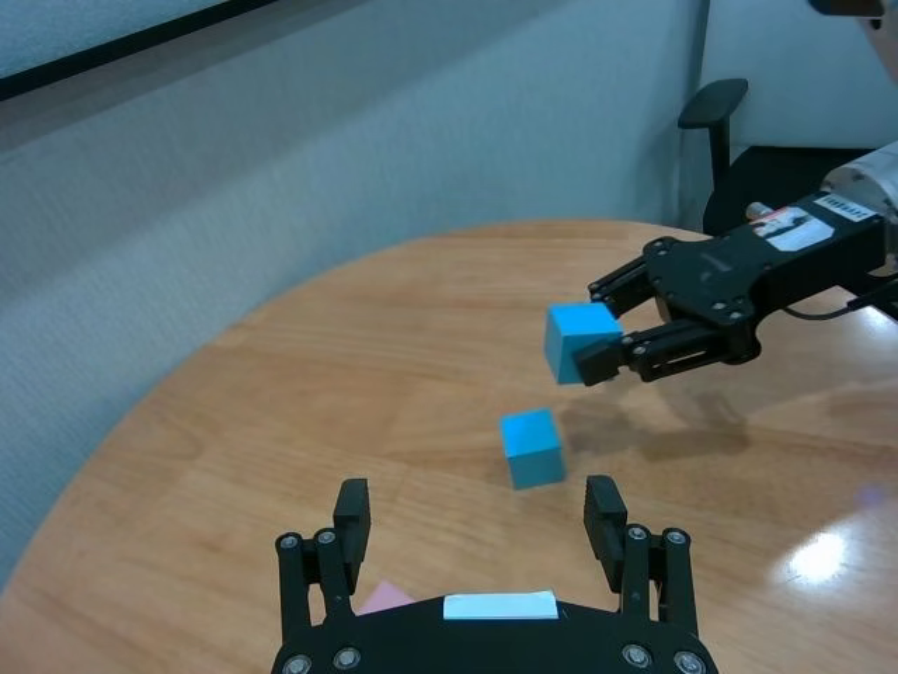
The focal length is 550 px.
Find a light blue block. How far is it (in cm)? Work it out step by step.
Pixel: (531, 443)
Endpoints: (525, 411), (539, 485)
Size in the image = sqrt((539 - 525)^2 + (485 - 411)^2) = 75 px
Actual size ≈ 4.2 cm
Depth = focal length * actual size / size in the image = 550 * 4.2 / 75 = 30.8 cm
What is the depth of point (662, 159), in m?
1.245
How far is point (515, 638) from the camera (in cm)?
10.0
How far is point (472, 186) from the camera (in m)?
0.765
